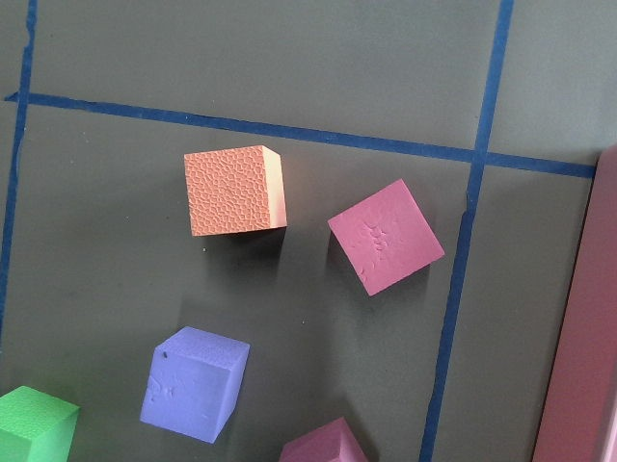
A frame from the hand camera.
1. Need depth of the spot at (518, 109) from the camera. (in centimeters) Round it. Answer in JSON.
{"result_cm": 35}
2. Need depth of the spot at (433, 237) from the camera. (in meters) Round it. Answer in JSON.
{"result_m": 0.31}
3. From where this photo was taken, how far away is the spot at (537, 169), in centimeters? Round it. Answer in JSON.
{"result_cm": 35}
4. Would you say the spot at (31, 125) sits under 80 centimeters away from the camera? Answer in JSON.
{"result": true}
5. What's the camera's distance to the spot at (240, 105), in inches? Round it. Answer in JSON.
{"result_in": 15}
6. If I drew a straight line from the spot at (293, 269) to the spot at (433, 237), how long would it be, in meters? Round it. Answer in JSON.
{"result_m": 0.13}
